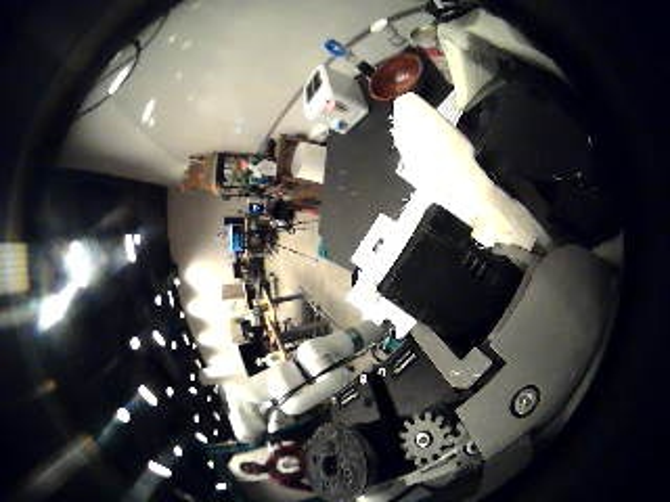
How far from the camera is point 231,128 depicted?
104.7 cm

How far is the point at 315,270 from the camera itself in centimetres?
245.9

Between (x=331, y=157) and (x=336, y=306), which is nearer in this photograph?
(x=331, y=157)

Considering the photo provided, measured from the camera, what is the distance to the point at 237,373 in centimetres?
477.8

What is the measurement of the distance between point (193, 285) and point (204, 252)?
1.271 m

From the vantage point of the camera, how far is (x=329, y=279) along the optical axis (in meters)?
2.130

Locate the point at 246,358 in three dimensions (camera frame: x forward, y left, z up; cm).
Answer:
(168.7, 116.4, -150.9)

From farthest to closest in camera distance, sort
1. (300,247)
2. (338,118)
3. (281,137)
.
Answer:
(300,247) > (281,137) > (338,118)

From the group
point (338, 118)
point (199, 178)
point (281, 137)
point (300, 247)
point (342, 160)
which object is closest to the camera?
point (338, 118)

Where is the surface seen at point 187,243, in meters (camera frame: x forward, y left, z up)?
(4.124, 4.865, 0.131)

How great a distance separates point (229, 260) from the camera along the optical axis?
4.854 meters

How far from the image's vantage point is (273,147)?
1.270m

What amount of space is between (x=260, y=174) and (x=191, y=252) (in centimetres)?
512.8

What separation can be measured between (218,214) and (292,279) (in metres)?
3.660

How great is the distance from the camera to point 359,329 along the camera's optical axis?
505mm

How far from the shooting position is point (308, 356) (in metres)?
0.381

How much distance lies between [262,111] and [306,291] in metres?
2.588

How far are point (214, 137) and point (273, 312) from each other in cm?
231.4

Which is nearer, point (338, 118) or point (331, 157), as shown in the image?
point (338, 118)

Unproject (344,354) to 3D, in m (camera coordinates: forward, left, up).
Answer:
(0.423, -0.038, -0.325)

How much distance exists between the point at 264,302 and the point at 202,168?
2.238 meters

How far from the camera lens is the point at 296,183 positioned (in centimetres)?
138.4
